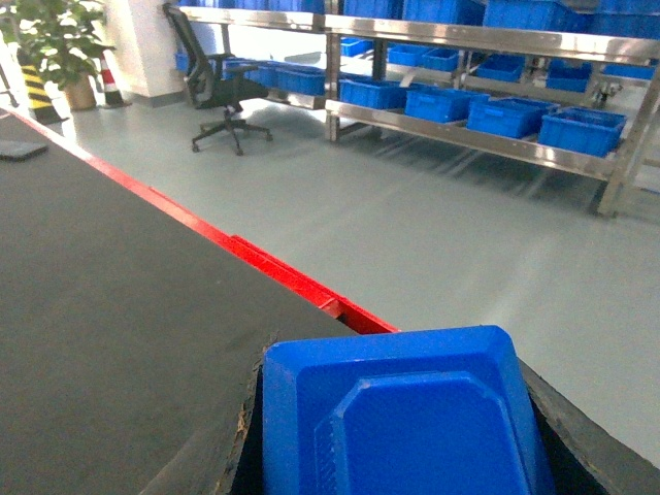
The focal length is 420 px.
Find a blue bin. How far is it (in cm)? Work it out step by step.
Position in the image: (575, 129)
Edges: (543, 122), (619, 137)
Span in the image = sqrt((619 - 543)**2 + (137 - 122)**2) = 77 px
Real span ~ 39.3 cm
Distance from the camera = focal length * real span / span in the image = 420 * 39.3 / 77 = 214.4 cm
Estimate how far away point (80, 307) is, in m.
0.512
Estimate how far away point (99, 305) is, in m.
0.516
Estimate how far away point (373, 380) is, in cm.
6.8
